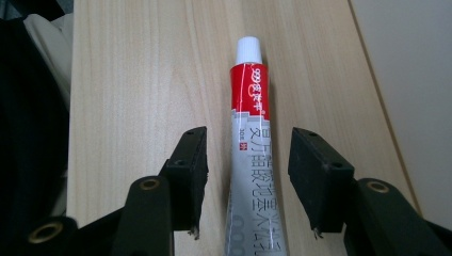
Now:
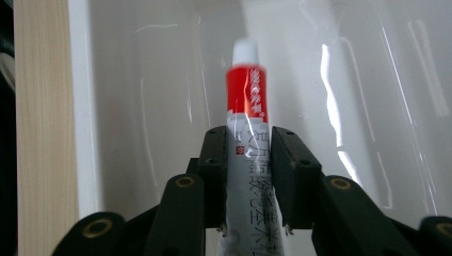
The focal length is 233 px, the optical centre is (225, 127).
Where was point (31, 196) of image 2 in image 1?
[90, 178]
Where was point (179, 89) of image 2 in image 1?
[319, 32]
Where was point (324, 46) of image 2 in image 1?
out of view
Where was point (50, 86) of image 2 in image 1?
[126, 25]
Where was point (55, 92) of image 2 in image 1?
[134, 32]
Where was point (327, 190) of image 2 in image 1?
on the gripper
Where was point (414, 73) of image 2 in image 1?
out of view
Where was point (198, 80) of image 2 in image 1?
[346, 23]
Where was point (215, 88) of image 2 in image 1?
[373, 32]
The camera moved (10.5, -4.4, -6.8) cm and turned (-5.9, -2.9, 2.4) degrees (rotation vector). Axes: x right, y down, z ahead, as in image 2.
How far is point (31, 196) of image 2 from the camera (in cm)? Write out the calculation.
Match in image 1: (90, 178)
Lens distortion: small
With the camera's turn undone = (90, 178) rotated by (5.9, 2.9, -2.4) degrees = (109, 157)
Shift in x = 109 - 31 = 78 px
Pixels from centre = 109 - 225 = -116 px
Depth = (focal length · move right - pixels from centre · move ahead) / shift = (233 · 10.5 - (-116) · (-6.8)) / 78 = (2446.5 - 788.8) / 78 = 1657.7 / 78 = 21.3 cm
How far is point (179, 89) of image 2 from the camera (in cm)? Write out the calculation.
Match in image 1: (319, 32)
Lens distortion: small
With the camera's turn undone = (319, 32) rotated by (5.9, 2.9, -2.4) degrees = (333, -4)
Shift in x = 333 - 179 = 154 px
Pixels from centre = 333 - 225 = 108 px
Depth = (focal length · move right - pixels from centre · move ahead) / shift = (233 · 10.5 - 108 · (-6.8)) / 154 = (2446.5 - (-734.4)) / 154 = 3180.9 / 154 = 20.7 cm
